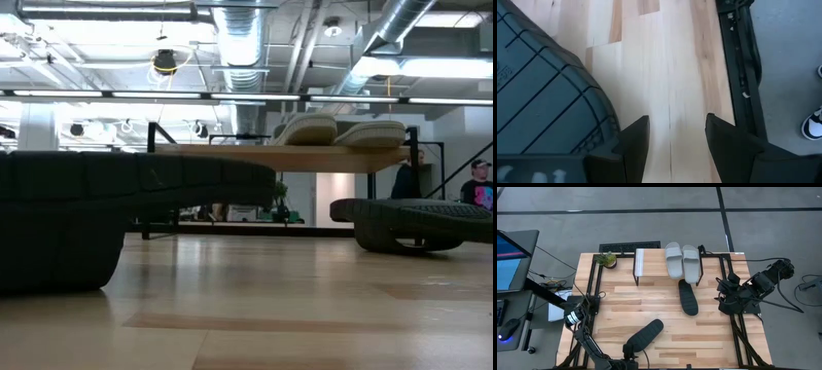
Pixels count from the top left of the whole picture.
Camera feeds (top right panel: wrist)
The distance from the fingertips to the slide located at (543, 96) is 10.0 cm.
